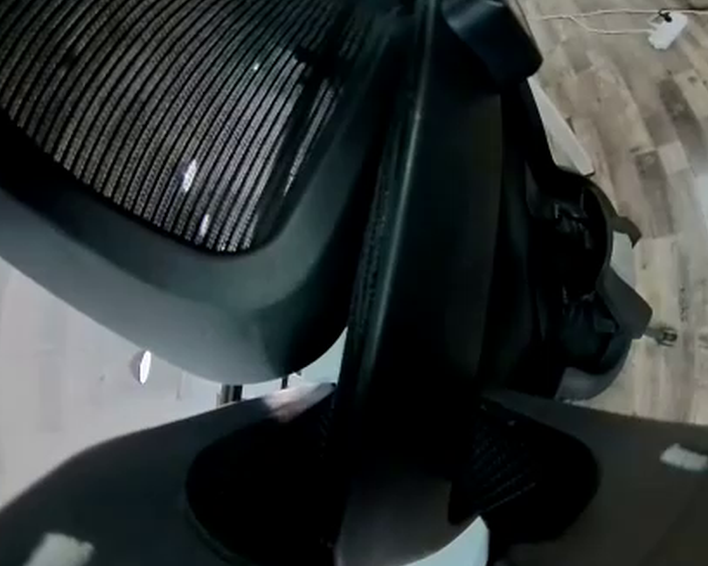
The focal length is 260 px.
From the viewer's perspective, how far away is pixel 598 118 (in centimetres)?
69.8

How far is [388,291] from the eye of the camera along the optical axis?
3.22 inches

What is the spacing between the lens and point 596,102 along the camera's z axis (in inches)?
27.36

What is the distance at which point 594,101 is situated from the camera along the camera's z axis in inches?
27.58

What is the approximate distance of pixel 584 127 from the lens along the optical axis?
29.92 inches

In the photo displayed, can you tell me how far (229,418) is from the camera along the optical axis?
0.065m
